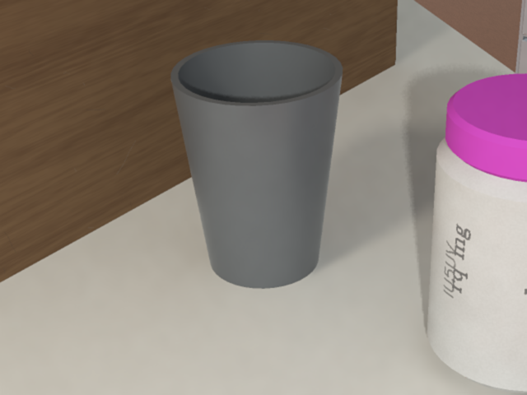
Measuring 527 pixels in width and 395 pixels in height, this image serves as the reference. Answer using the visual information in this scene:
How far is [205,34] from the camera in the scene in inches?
20.05

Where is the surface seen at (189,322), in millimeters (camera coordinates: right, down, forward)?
(-31, 52, 421)

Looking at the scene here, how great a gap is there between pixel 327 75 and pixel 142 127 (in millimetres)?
108

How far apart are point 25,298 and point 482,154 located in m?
0.214

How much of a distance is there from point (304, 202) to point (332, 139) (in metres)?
0.029

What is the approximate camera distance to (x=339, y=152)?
0.553 m

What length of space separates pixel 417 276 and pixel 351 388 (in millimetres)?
81

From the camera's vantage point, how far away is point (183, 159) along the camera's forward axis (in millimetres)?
524

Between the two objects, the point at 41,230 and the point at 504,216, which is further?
the point at 41,230

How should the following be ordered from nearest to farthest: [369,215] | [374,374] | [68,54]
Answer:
[374,374], [68,54], [369,215]

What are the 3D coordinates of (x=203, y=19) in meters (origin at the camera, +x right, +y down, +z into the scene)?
(-0.030, -0.089, 0.505)

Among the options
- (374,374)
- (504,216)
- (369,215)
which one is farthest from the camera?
(369,215)

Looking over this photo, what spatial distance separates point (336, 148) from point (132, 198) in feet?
0.399

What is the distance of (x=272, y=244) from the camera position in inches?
16.81

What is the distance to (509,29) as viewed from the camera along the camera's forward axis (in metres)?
3.005

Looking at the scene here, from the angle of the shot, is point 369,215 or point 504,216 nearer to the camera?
point 504,216

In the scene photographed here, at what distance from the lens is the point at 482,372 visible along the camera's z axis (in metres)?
0.369

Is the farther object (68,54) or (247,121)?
(68,54)

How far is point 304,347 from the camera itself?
1.324ft

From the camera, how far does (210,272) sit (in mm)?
453

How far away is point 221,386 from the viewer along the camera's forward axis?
38.5 centimetres

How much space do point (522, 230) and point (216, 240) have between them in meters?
0.146

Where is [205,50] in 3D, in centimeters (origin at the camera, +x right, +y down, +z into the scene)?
(-2.5, -6.4, 44.0)
